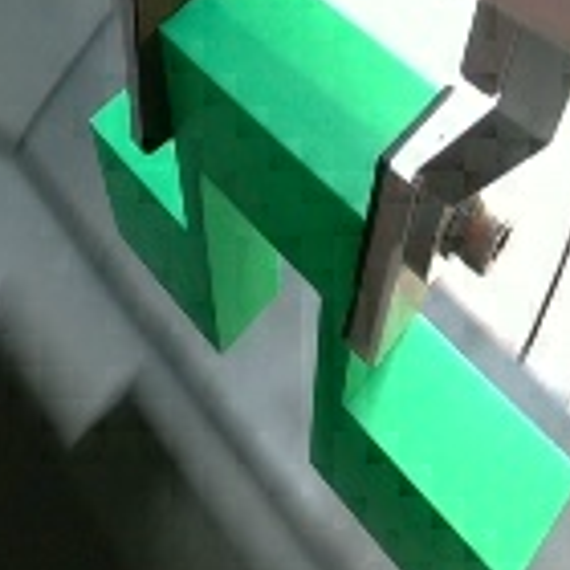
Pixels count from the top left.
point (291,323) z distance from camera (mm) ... 448
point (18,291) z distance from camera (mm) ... 328
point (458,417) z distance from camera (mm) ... 167
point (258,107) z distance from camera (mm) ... 136
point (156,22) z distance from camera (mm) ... 146
